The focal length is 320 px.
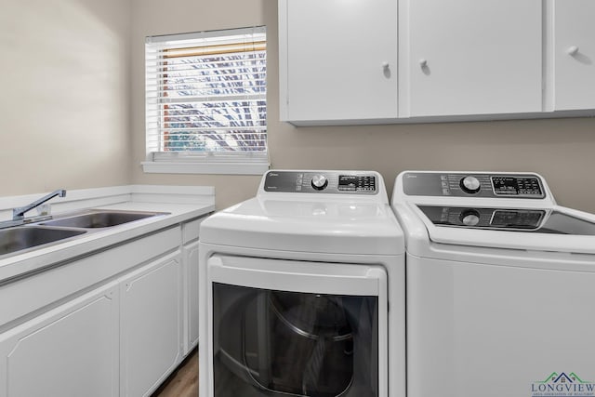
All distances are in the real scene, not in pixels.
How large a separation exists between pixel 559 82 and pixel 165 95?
2233mm

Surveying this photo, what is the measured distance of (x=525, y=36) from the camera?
136 centimetres

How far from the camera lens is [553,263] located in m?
0.81

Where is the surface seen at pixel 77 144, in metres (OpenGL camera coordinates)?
(-1.24, 0.30, -1.81)

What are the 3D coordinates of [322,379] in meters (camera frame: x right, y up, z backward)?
(0.08, -0.58, -1.02)

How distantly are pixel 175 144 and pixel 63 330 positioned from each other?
4.74 feet

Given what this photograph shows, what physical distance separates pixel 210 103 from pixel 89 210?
39.3 inches

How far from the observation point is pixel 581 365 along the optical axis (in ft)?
2.68

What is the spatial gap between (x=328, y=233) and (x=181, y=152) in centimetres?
161

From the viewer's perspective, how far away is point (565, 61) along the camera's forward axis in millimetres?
1335

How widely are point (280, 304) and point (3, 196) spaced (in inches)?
53.7

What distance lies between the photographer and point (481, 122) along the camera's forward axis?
1.73m

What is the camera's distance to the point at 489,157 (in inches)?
68.1

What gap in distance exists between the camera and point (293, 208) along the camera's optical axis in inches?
51.6

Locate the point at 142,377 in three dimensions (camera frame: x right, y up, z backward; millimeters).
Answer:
(-704, -812, -1460)

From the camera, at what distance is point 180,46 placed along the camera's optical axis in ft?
7.20

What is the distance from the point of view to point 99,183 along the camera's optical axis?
1974mm

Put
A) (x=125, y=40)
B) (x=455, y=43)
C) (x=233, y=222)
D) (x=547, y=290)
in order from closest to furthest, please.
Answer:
1. (x=547, y=290)
2. (x=233, y=222)
3. (x=455, y=43)
4. (x=125, y=40)

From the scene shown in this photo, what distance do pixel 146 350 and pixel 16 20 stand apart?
5.34 ft

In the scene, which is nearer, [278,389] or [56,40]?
[278,389]

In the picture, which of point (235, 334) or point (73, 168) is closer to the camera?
point (235, 334)

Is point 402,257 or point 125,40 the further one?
point 125,40

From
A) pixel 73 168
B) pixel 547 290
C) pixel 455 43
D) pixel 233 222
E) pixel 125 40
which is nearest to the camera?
pixel 547 290
